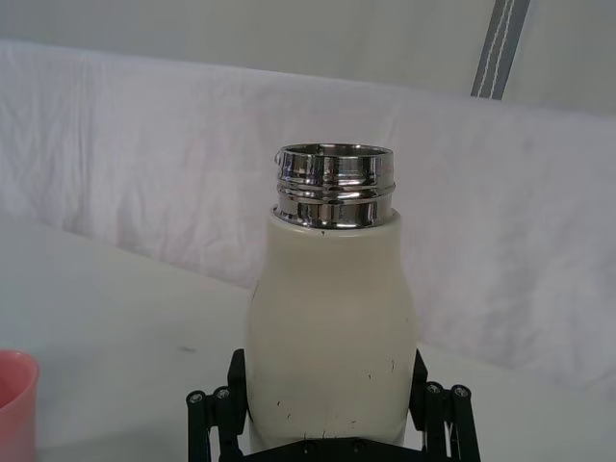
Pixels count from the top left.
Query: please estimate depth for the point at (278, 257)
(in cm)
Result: ~12.6 centimeters.
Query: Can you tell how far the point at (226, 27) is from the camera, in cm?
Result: ~80.8 centimeters.
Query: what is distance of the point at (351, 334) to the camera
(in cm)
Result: ~12.3 centimeters.
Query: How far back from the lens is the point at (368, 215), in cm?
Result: ~12.0 centimeters.
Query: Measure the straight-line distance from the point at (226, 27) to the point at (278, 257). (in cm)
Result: ~83.9 centimeters.
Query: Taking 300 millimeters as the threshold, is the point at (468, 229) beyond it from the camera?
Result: Yes.
